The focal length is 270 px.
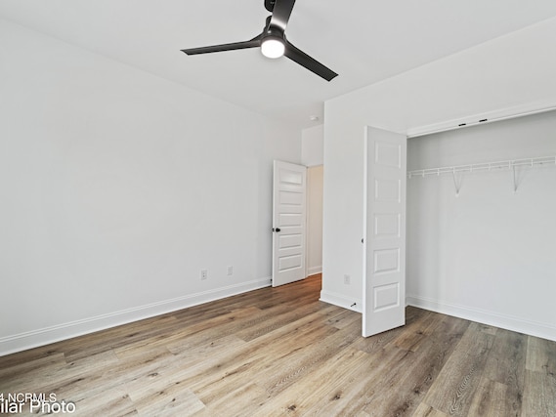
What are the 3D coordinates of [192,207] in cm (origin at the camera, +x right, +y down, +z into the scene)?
(-113, -1, 367)

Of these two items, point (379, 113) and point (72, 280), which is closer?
point (72, 280)

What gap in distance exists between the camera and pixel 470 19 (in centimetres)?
225

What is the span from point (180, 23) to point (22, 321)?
9.81 feet

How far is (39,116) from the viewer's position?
2.57 metres

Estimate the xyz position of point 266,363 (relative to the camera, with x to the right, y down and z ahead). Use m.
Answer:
(-0.10, 1.29, 2.28)

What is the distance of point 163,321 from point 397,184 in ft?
10.1

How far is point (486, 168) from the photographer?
3065 mm

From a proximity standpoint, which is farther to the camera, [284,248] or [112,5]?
[284,248]

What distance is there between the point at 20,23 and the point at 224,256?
10.4 feet

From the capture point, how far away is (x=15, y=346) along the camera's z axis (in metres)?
2.44

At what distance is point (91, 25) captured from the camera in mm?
2458

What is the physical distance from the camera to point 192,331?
2.89 metres

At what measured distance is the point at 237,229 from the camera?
4188 mm

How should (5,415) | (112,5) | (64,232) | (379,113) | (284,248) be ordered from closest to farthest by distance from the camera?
(5,415) < (112,5) < (64,232) < (379,113) < (284,248)

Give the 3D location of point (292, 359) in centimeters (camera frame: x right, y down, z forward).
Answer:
(13, 129, 234)

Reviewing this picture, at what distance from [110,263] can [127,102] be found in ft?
5.90

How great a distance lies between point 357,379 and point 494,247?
7.31 ft

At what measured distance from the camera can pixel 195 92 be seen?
3673 mm

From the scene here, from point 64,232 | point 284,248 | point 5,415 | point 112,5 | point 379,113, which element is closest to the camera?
point 5,415

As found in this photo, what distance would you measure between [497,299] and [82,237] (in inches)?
176

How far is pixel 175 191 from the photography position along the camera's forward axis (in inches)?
137

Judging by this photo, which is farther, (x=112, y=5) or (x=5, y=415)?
(x=112, y=5)
